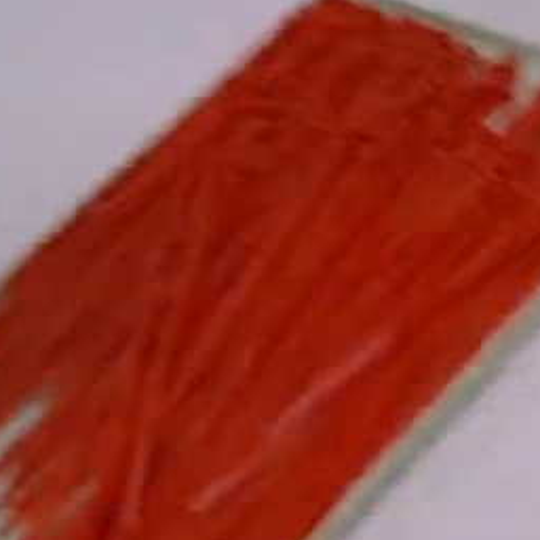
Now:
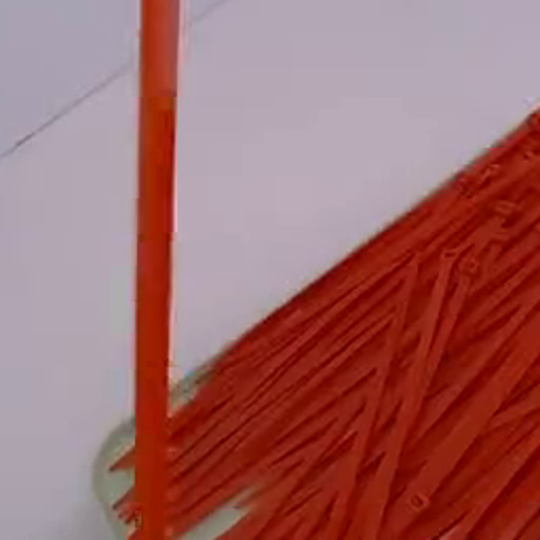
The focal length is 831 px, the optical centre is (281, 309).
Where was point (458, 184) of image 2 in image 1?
[223, 88]
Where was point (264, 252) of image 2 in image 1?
[52, 173]
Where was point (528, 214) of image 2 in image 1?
[284, 108]
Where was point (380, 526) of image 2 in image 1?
[162, 397]
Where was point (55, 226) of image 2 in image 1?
out of view
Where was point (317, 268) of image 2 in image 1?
[101, 182]
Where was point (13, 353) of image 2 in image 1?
out of view
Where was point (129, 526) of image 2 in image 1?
out of view
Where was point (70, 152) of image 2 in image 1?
out of view
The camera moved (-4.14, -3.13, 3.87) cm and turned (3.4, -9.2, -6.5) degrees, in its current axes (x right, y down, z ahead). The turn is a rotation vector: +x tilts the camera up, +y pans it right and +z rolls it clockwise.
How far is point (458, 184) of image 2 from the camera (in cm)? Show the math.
In image 1: (223, 88)
Lens distortion: small
Without the rotation = (223, 88) rotated by (-3.4, 9.2, 6.5) degrees = (379, 142)
Shift in x = 379 - 458 = -79 px
Pixels from centre = 379 - 281 = 98 px
Depth = (focal length * move right - pixels from centre * move ahead) / shift = (831 * (-4.14) - 98 * 3.87) / (-79) = (-3440.34 - 379.26) / (-79) = -3819.6 / (-79) = 48.3 cm
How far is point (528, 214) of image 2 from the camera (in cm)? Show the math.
In image 1: (284, 108)
Lens distortion: small
Without the rotation = (284, 108) rotated by (-3.4, 9.2, 6.5) degrees = (438, 166)
Shift in x = 438 - 528 = -90 px
Pixels from centre = 438 - 281 = 157 px
Depth = (focal length * move right - pixels from centre * move ahead) / shift = (831 * (-4.14) - 157 * 3.87) / (-90) = (-3440.34 - 607.59) / (-90) = -4047.93 / (-90) = 45.0 cm
